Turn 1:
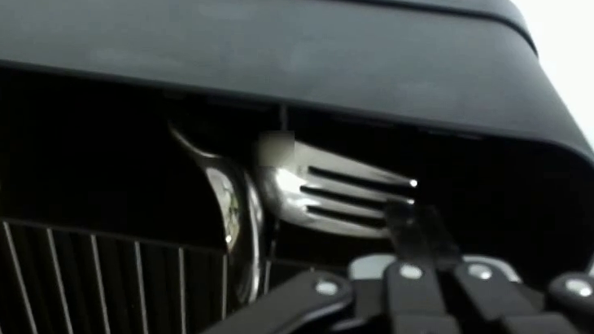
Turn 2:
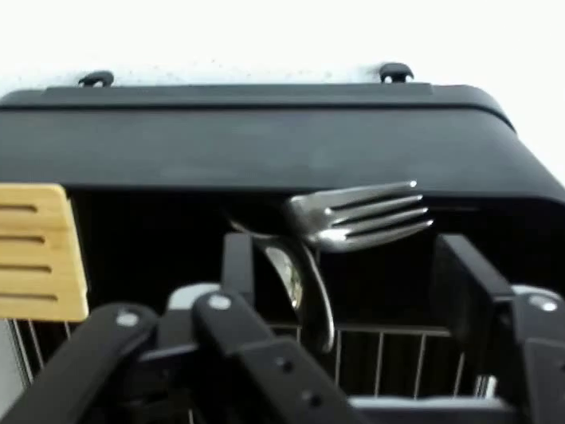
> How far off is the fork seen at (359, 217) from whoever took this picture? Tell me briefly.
Around 211 mm.
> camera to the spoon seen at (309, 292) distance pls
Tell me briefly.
Approximately 232 mm.
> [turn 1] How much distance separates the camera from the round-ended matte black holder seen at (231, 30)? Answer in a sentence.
It's about 210 mm away.
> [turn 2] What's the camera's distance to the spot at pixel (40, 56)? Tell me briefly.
Looks like 385 mm.
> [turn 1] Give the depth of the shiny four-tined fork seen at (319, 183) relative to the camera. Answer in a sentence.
The depth is 177 mm.
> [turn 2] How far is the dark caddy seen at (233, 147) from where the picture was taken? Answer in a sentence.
The dark caddy seen at (233, 147) sits about 252 mm away.
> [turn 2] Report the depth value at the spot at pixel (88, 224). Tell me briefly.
228 mm from the camera.
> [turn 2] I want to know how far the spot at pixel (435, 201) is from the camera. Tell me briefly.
Close to 207 mm.
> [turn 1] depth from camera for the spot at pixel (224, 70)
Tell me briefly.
Approximately 180 mm.
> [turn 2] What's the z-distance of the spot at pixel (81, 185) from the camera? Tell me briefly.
Estimated at 218 mm.
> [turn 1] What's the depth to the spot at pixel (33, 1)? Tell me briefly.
217 mm from the camera.
